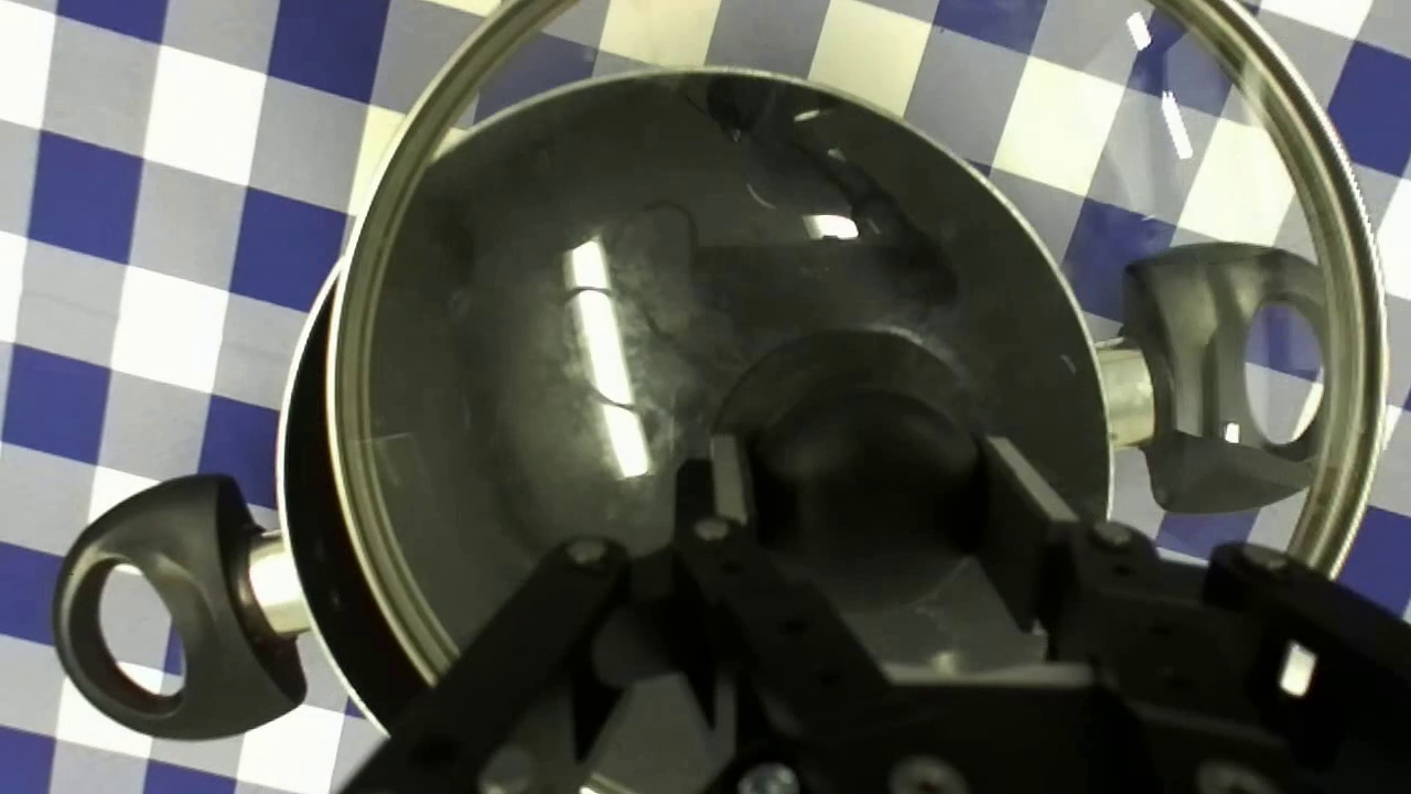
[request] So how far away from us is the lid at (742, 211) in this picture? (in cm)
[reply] 19.6 centimeters.
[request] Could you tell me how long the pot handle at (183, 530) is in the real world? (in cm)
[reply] 7.7 centimeters.
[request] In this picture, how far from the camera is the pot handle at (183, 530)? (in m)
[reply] 0.235 meters.
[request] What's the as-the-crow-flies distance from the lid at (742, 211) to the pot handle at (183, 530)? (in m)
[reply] 0.185 meters.
